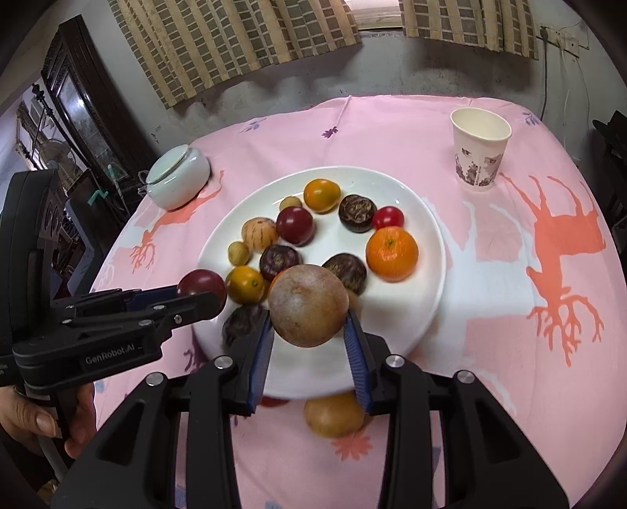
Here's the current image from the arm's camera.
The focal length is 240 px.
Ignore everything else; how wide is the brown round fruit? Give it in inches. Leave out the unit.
1.5
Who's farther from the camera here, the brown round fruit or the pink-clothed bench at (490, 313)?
pink-clothed bench
